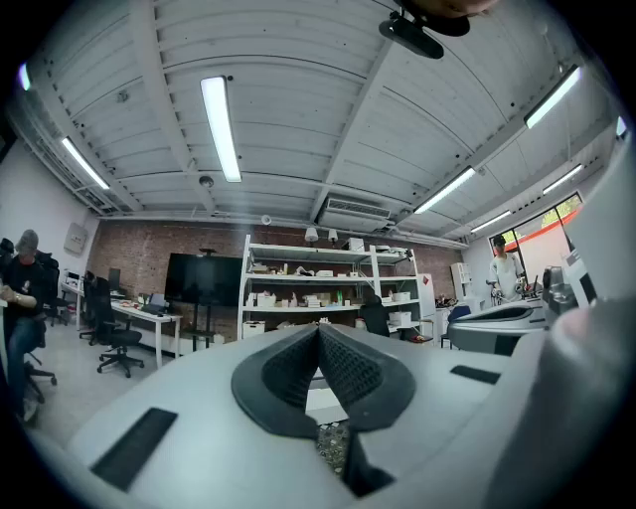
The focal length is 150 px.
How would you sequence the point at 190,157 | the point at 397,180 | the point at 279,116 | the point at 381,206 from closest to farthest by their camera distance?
1. the point at 279,116
2. the point at 190,157
3. the point at 397,180
4. the point at 381,206

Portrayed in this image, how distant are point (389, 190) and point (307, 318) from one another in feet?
8.480

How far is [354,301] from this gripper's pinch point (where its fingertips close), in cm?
222.0

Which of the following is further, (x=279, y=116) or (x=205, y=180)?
(x=205, y=180)

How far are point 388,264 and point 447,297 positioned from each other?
93.32 inches

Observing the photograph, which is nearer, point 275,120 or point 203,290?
point 275,120

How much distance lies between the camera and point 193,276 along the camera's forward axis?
5.753 ft

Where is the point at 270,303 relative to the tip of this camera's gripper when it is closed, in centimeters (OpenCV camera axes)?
(-58.4, 61.1, 171.5)

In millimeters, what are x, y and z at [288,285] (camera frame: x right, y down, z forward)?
(-453, 568, 2461)

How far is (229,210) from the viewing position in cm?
277.0

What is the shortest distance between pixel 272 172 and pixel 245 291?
1845 mm

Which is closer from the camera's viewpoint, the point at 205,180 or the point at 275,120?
the point at 275,120

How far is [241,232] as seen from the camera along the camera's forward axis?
2.583 metres

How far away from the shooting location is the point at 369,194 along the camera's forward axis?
2120mm

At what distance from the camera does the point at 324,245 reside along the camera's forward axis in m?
2.920

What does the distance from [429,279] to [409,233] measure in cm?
112.5

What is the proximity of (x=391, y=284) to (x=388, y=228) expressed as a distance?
119.6cm

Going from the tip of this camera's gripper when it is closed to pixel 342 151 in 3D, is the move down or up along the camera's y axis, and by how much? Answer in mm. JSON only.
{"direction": "up", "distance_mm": 1206}

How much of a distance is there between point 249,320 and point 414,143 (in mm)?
3401

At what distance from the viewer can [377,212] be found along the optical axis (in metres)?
2.521

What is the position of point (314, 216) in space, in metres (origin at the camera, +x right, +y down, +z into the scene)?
(-0.021, -0.676, 2.765)

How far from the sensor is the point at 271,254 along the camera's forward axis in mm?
2312

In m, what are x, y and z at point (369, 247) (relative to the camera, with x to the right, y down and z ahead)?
(1.154, -0.110, 3.120)

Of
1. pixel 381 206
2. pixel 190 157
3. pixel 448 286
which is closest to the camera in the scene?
pixel 190 157

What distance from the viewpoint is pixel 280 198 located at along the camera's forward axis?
2.559 metres

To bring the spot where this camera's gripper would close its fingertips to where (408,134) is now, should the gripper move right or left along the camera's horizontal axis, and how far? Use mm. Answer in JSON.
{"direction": "right", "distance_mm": 1103}

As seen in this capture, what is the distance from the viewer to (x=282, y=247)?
2.038m
